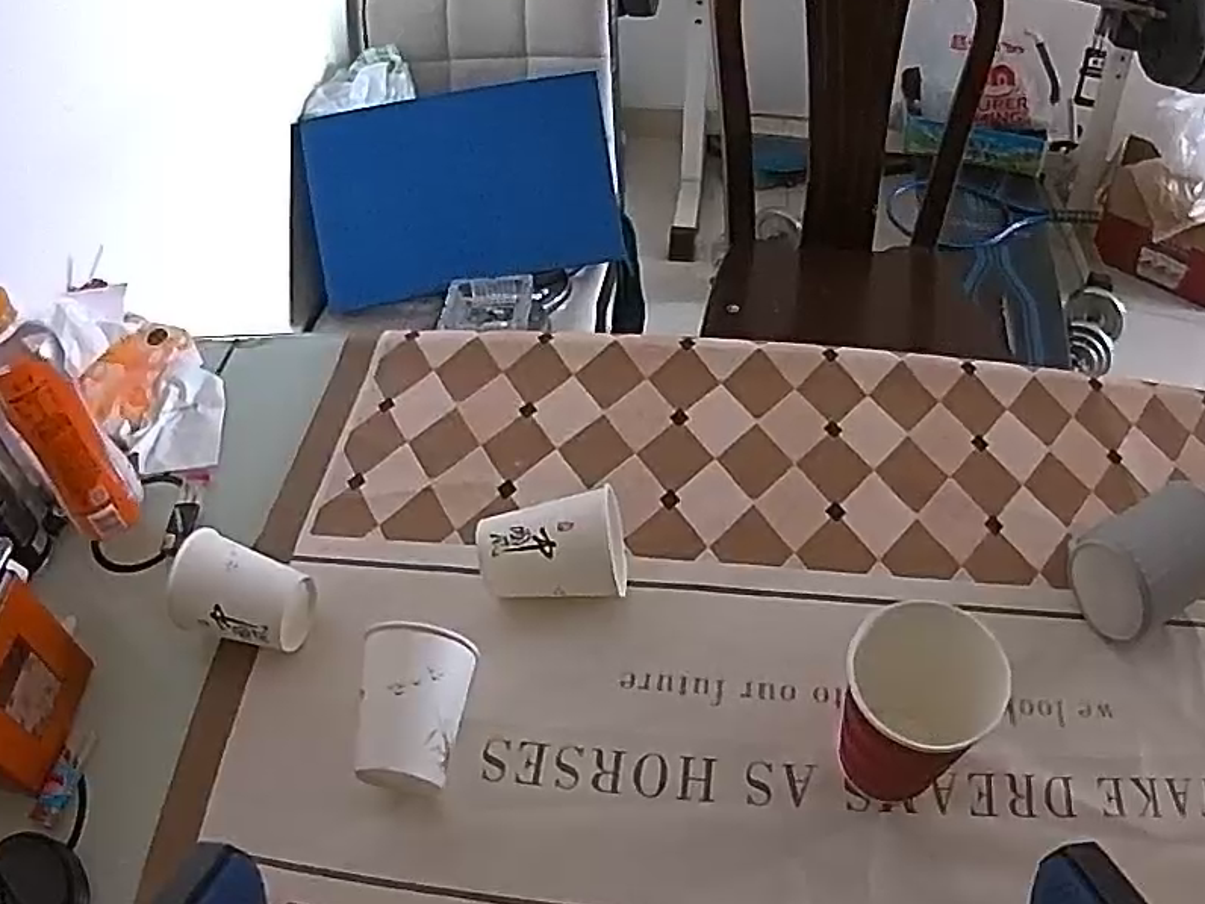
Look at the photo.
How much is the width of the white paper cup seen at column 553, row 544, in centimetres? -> 6.1 cm, roughly.
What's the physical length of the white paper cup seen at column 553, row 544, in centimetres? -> 9.6 cm or so.
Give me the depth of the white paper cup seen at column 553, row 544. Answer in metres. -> Roughly 0.581 m.
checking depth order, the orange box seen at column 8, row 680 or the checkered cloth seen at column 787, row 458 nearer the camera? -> The closer one is the orange box.
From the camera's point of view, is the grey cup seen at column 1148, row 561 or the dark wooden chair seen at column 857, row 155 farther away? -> The dark wooden chair lies farther out.
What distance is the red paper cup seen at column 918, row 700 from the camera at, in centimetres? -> That's 51.0 cm.
